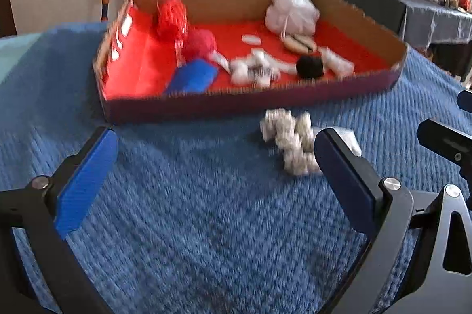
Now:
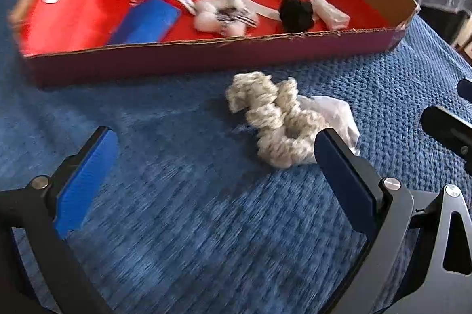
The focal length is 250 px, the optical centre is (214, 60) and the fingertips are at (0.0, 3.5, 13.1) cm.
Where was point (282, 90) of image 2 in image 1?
[299, 121]
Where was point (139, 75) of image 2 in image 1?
[192, 116]
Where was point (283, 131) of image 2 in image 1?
[301, 150]
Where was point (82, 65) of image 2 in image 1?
[148, 107]
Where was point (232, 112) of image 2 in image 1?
[264, 141]
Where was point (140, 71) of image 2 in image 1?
[194, 113]
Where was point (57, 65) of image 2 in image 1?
[129, 107]
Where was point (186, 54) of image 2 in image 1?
[228, 100]
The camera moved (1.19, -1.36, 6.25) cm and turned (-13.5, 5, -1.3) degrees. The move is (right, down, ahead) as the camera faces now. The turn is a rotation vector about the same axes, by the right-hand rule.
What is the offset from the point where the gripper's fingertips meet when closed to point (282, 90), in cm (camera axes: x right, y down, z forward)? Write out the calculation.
Same point in image 1: (299, 121)
Lens distortion: too large to triangulate
Depth by eye ≈ 14.9 cm
Right of the camera = (x − centre x) × depth ÷ focal length = (282 − 214) × 14.9 ÷ 250 = 4.1 cm
Down from the camera = (y − centre y) × depth ÷ focal length = (90 − 60) × 14.9 ÷ 250 = 1.8 cm
Offset = (right, down, depth) − fingertips = (4.1, 1.8, 14.9) − (0.0, 3.5, 13.1) = (4.1, -1.7, 1.8) cm
Would the fingertips close on that exact spot? no
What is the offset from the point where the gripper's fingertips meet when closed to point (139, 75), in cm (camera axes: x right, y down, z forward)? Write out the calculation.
Same point in image 1: (192, 116)
Lens distortion: too large to triangulate
Depth by eye ≈ 17.0 cm
Right of the camera ≈ -5.3 cm
Down from the camera ≈ 1.1 cm
Offset = (right, down, depth) − fingertips = (-5.3, 1.1, 17.0) − (0.0, 3.5, 13.1) = (-5.3, -2.4, 3.9) cm
Would the fingertips close on that exact spot? no
